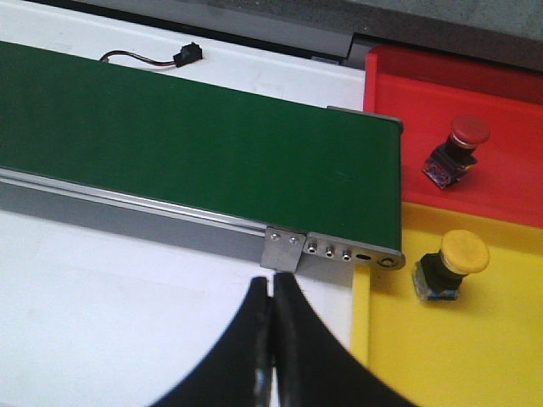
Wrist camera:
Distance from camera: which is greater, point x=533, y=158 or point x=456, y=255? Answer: Point x=533, y=158
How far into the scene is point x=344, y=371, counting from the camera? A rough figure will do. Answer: 69 millimetres
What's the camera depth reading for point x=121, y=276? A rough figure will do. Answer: 369 millimetres
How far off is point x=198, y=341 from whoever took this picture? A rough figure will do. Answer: 344 millimetres
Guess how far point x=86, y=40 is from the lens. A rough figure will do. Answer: 552 millimetres
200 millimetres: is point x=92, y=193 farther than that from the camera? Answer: Yes
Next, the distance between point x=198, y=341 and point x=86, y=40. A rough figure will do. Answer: 424 millimetres
